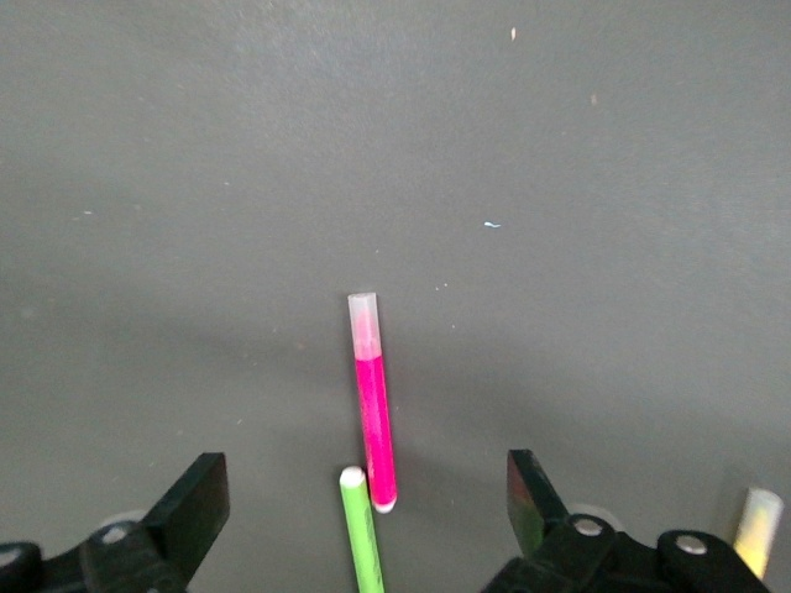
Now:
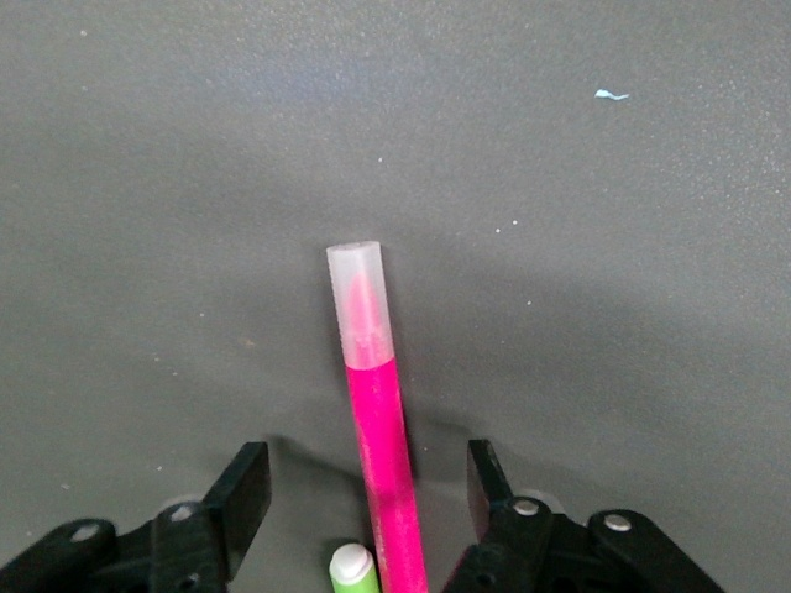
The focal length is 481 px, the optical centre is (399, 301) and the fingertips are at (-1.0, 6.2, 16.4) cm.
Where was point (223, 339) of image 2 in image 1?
[285, 343]
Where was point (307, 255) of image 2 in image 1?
[336, 299]
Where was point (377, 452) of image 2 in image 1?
[371, 408]
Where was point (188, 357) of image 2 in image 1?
[264, 354]
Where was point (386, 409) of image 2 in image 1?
[376, 384]
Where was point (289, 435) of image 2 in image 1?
[318, 400]
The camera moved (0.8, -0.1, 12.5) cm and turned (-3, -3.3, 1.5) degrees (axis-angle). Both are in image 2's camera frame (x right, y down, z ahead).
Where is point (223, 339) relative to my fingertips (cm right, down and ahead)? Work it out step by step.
Match in image 1: (285, 343)
Lens distortion: small
With the camera's turn undone = (285, 343) rotated by (3, 3.3, -1.5) degrees = (315, 320)
Parallax in x = 315 − 223 = 92 px
Pixels from centre = 315 − 399 = -84 px
Depth = (focal length × move right − pixels from centre × move ahead) / parallax = (481 × 0.8 − (-84) × 12.5) / 92 = (384.8 − (-1050)) / 92 = 1434.8 / 92 = 15.6 cm
Right of the camera = (x − centre x) × depth / focal length = (223 − 399) × 15.6 / 481 = -5.7 cm
Down from the camera = (y − centre y) × depth / focal length = (339 − 301) × 15.6 / 481 = 1.2 cm
Offset = (right, down, depth) − fingertips = (-5.7, 1.2, 15.6) − (-1.0, 6.2, 16.4) = (-4.7, -5.0, -0.8) cm
Is that point where the fingertips would close? no
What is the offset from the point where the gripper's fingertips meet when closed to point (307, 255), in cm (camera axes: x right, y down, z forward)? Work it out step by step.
Match in image 1: (336, 299)
Lens distortion: small
With the camera's turn undone = (336, 299) rotated by (3, 3.3, -1.5) degrees = (364, 275)
Parallax in x = 364 − 307 = 57 px
Pixels from centre = 364 − 399 = -35 px
Depth = (focal length × move right − pixels from centre × move ahead) / parallax = (481 × 0.8 − (-35) × 12.5) / 57 = (384.8 − (-437.5)) / 57 = 822.3 / 57 = 14.4 cm
Right of the camera = (x − centre x) × depth / focal length = (307 − 399) × 14.4 / 481 = -2.8 cm
Down from the camera = (y − centre y) × depth / focal length = (255 − 301) × 14.4 / 481 = -1.4 cm
Offset = (right, down, depth) − fingertips = (-2.8, -1.4, 14.4) − (-1.0, 6.2, 16.4) = (-1.8, -7.6, -2.0) cm
Is that point where the fingertips would close? no
